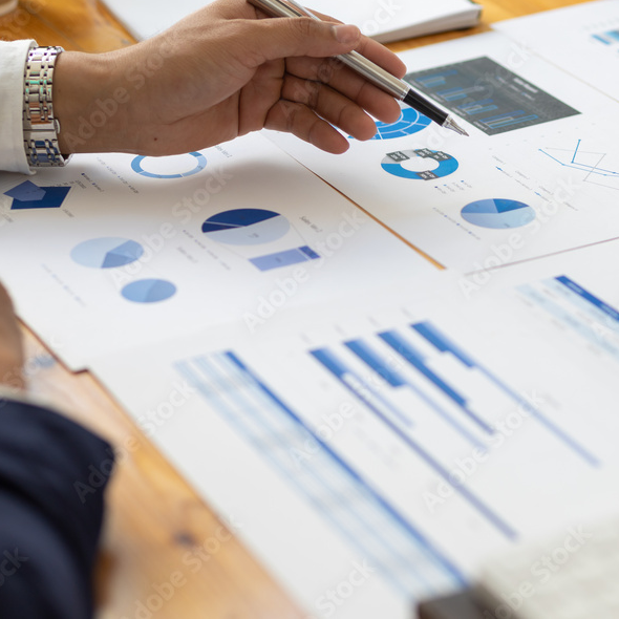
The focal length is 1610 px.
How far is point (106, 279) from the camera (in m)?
0.77
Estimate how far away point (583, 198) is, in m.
0.85
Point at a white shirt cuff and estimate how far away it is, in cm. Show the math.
Pixel: (3, 106)
Edge pixels: (2, 171), (4, 41)
Apparent span = sqrt((4 - 2)^2 + (171 - 41)^2) = 130 px
Real span: about 6.8 cm
Depth = focal length * real span / apparent span = 1610 * 6.8 / 130 = 84.2 cm
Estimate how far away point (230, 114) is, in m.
0.88
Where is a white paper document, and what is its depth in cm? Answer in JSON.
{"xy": [167, 243], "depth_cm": 79.6}
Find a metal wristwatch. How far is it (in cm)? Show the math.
Pixel: (40, 109)
Edge pixels: (38, 47), (42, 166)
Apparent span = sqrt((42 - 38)^2 + (166 - 47)^2) = 119 px
Real span: about 6.2 cm
Depth = focal length * real span / apparent span = 1610 * 6.2 / 119 = 83.9 cm
